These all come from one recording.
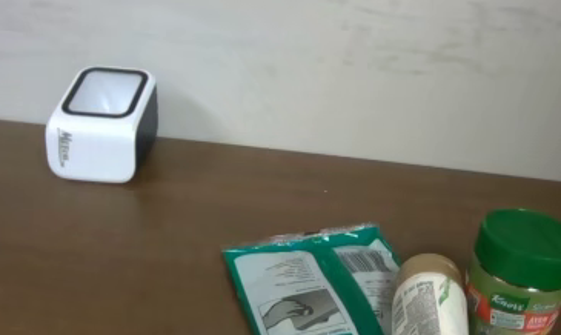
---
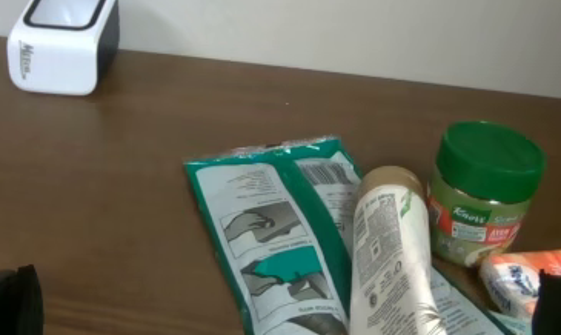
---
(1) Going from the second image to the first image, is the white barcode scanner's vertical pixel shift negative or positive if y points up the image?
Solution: negative
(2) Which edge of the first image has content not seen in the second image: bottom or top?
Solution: top
